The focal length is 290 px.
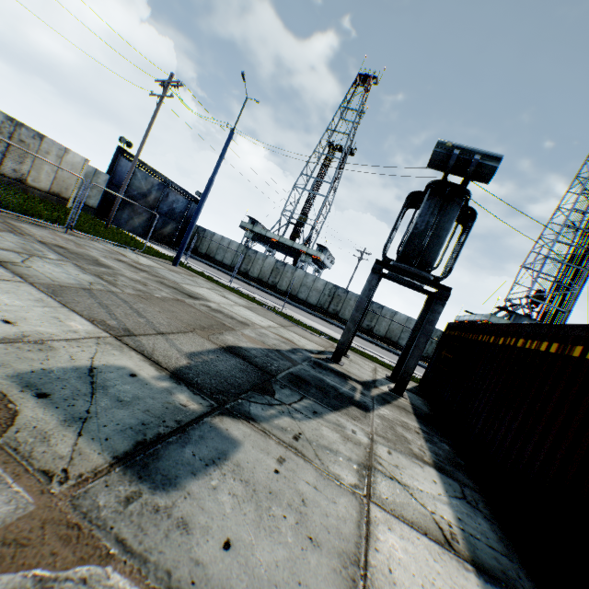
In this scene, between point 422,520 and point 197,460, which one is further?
point 422,520

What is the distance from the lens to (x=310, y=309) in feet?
100

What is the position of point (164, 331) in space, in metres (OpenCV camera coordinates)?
(-2.42, 0.69, 5.48)

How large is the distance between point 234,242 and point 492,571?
1307 inches

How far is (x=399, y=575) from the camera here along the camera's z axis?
7.86 ft

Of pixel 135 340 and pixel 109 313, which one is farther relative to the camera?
pixel 109 313

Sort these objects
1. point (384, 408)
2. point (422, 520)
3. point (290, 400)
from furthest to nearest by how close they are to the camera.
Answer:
point (384, 408) → point (290, 400) → point (422, 520)

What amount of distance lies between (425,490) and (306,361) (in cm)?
447

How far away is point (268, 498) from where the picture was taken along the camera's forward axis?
2584 mm

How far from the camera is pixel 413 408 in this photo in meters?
8.25

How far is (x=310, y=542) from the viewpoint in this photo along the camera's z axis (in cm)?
233

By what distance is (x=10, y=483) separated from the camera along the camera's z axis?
1786mm

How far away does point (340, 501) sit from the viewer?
2979 mm

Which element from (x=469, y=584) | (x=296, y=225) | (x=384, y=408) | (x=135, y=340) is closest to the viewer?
(x=469, y=584)

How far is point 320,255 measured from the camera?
1560 inches

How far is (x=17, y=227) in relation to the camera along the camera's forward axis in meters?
8.45

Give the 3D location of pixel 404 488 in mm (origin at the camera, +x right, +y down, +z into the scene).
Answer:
(1410, 2483, 3775)

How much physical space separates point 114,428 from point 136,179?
28.6 meters

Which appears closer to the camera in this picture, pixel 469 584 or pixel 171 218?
pixel 469 584

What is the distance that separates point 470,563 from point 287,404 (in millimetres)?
2740

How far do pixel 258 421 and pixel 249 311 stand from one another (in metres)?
8.51

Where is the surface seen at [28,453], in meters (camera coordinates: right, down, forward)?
(-1.83, 1.09, 2.02)

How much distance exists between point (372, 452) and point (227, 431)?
234 centimetres
